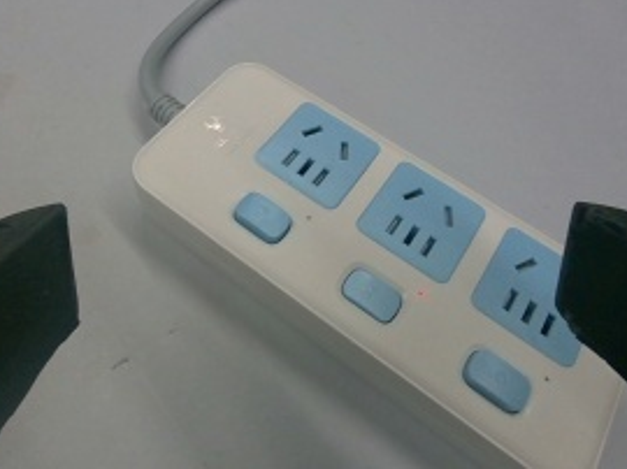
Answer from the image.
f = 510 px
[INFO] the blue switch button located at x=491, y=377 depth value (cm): 14
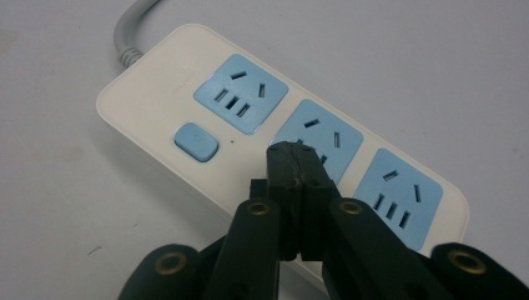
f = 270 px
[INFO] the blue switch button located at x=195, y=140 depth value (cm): 11
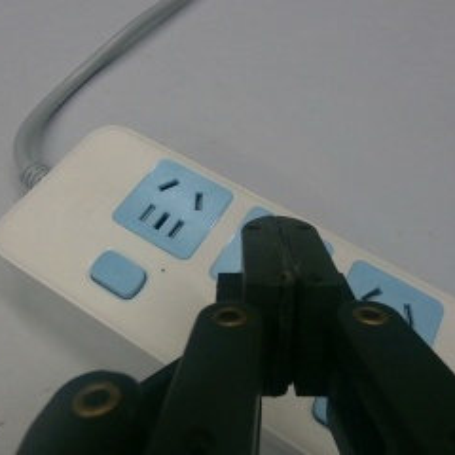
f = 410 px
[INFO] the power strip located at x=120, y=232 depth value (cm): 15
